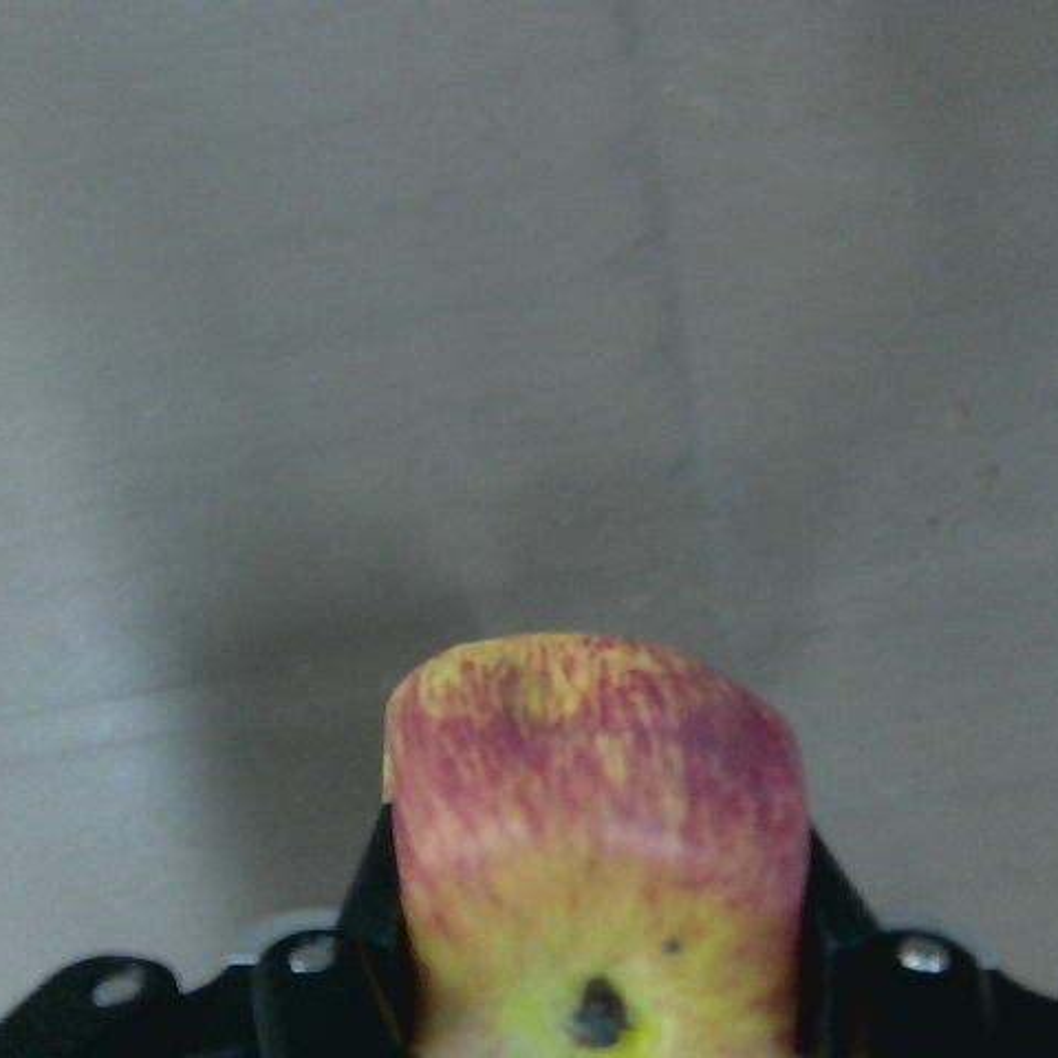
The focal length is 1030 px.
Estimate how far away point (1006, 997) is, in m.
0.107
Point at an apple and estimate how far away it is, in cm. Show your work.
Pixel: (600, 814)
Edge pixels: (395, 845), (807, 845)
Size in the image = 807 - 395 = 412 px
Physical size ≈ 4.9 cm
Depth = focal length · physical size / size in the image = 1030 · 4.9 / 412 = 12.2 cm
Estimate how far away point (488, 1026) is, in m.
0.114
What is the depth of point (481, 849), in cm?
11.6
